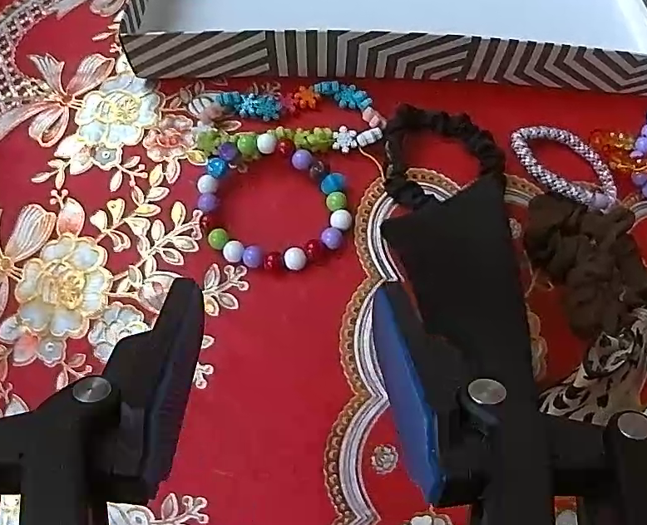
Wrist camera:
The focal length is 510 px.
Measured from the camera, the closer of the spot at (620, 287) and the spot at (155, 149) is the spot at (620, 287).
Measured from the camera, the spot at (363, 44) is 23.5cm away.
In this photo, of the spot at (439, 306) and the spot at (540, 415), the one closer to the camera is the spot at (540, 415).
The spot at (252, 354) is at a depth of 21.6cm.
From where the picture was taken, the spot at (150, 376) is about 8.5cm away.
